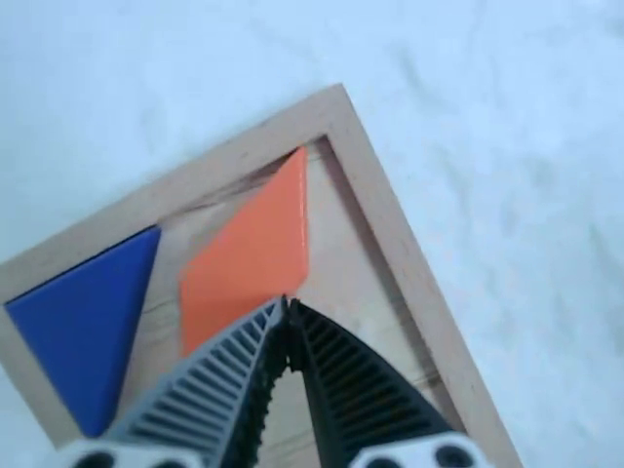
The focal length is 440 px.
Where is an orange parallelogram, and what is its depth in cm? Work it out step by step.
Position in the image: (254, 262)
Edge pixels: (221, 229), (288, 292)
Apparent size = sqrt((288 - 221)^2 + (292 - 229)^2) = 92 px
Real size ≈ 2.4 cm
Distance = focal length * real size / apparent size = 440 * 2.4 / 92 = 11.5 cm
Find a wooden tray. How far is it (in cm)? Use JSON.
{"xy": [371, 282], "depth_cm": 11.8}
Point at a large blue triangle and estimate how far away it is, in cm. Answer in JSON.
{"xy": [76, 321], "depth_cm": 11.8}
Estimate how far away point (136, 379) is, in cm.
12.4
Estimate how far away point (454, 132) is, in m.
0.109
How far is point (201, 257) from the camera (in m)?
0.116
